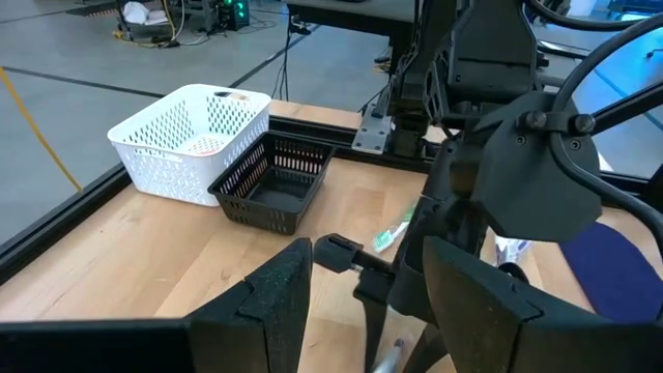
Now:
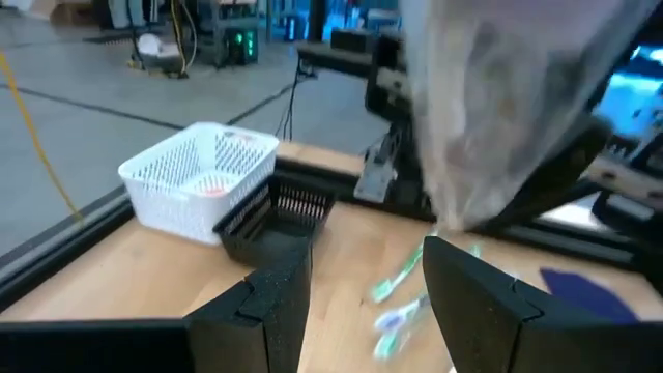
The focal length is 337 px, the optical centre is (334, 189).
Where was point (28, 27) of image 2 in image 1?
[4, 0]
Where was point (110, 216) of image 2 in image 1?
[107, 182]
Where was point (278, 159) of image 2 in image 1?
[272, 118]
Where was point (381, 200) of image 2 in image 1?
[380, 152]
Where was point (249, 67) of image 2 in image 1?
[241, 31]
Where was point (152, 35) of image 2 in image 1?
[137, 3]
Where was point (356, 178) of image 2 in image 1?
[354, 133]
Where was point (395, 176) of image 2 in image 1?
[393, 129]
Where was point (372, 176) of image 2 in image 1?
[370, 130]
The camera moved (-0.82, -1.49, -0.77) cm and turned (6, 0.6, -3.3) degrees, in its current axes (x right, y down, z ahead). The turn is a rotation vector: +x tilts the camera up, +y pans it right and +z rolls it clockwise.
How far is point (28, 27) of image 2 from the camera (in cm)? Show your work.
In image 1: (4, 0)
Lens distortion: small
Corrected for the turn = (4, 0) rotated by (-6, -0.6, 3.3) degrees = (25, 25)
Disparity in x = 25 - 28 = -3 px, too small to triangulate
Depth ~ 472.9 cm
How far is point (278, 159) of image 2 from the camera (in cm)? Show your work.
In image 1: (272, 118)
Lens distortion: small
Corrected for the turn = (272, 118) rotated by (-6, -0.6, 3.3) degrees = (273, 151)
Disparity in y = 151 - 159 = -8 px, too small to triangulate
Depth ~ 61.5 cm
